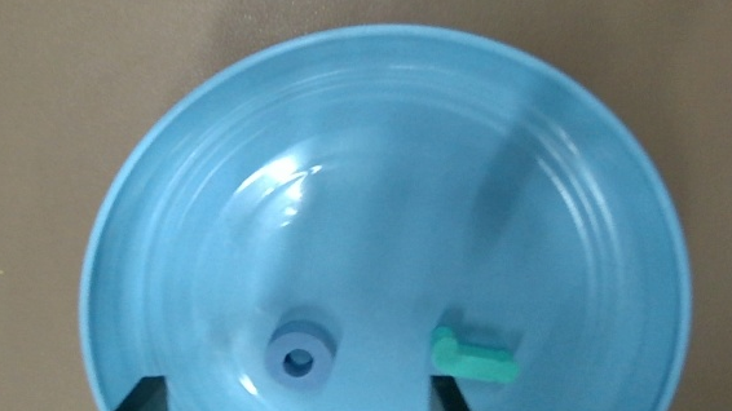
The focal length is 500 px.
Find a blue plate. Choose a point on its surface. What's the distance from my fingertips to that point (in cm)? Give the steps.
Where the fingertips would meet: at (299, 391), depth ≈ 16.4 cm
Blue plate: at (366, 189), depth ≈ 17.0 cm
Ahead = object depth - fingertip depth = 17.0 - 16.4 = 0.6 cm
Right of the fingertips ≈ 2.2 cm
Down from the fingertips ≈ -6.7 cm
Straight-line distance = √(ahead² + right² + down²) = √(0.6² + 2.2² + (-6.7)²) = 7.1 cm
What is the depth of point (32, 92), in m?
0.170
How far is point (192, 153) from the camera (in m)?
0.158
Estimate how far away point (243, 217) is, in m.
0.171
